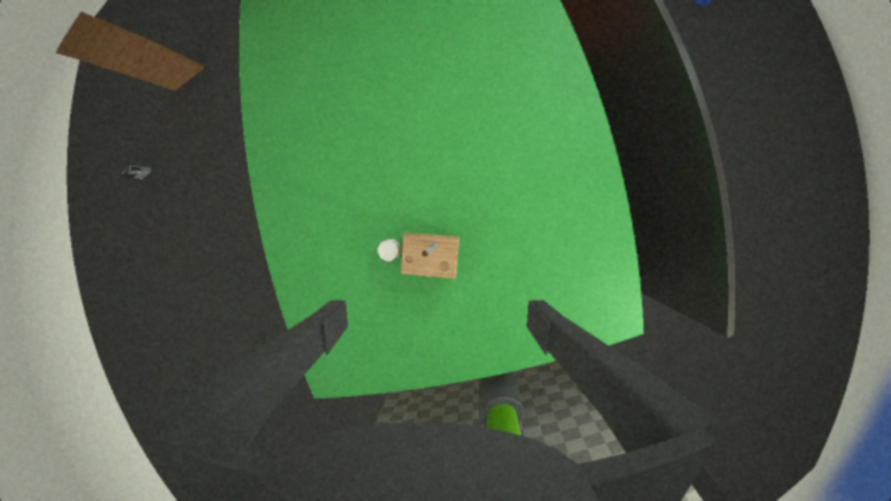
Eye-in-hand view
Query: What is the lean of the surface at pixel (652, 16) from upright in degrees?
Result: 1
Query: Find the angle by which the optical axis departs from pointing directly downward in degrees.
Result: 8
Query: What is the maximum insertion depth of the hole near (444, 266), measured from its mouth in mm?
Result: 9
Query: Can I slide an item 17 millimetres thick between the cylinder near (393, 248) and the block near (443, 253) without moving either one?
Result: no
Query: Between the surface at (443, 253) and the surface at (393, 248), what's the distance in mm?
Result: 90
